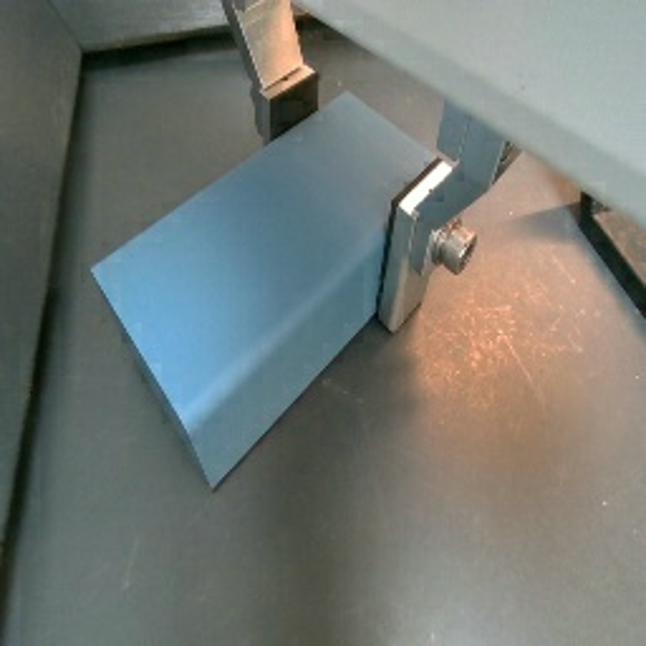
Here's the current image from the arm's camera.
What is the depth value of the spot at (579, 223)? About 6in
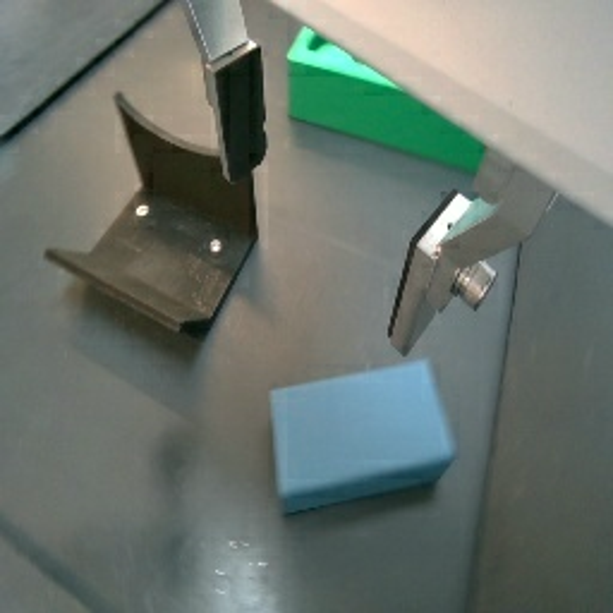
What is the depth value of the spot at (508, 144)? About 3in
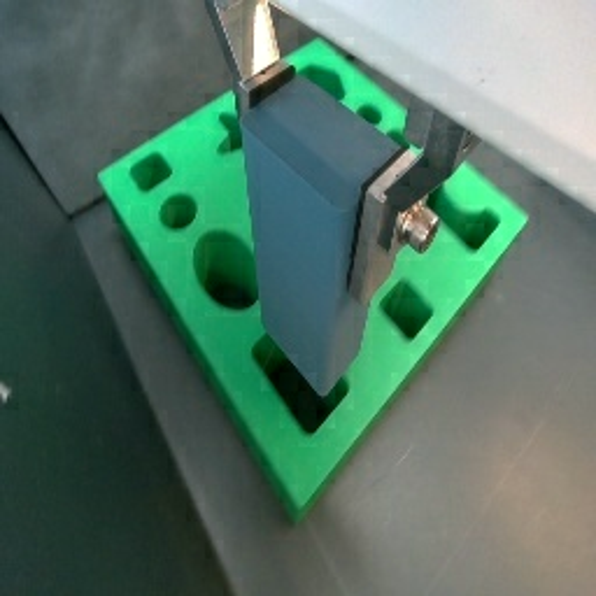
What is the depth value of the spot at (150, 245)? About 10in
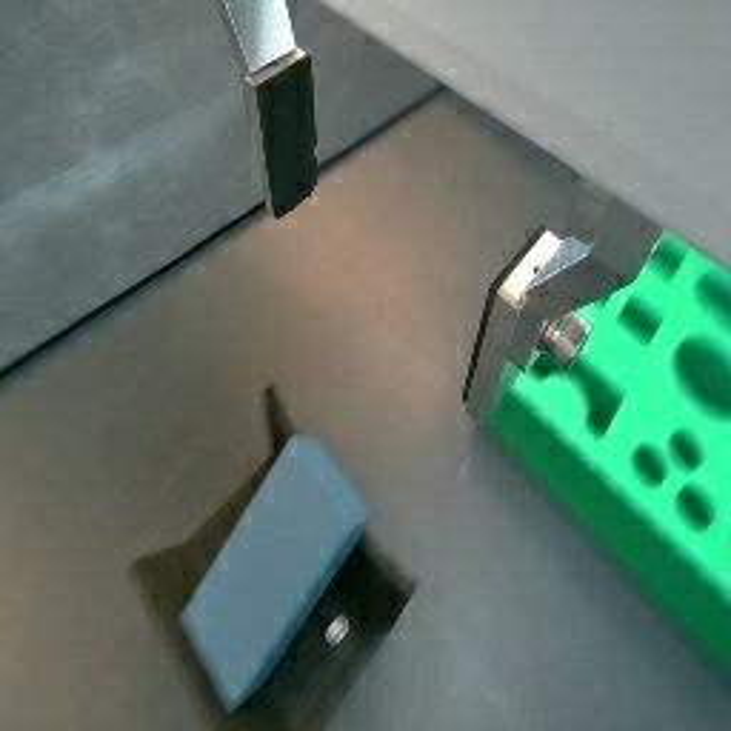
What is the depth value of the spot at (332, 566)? About 9in
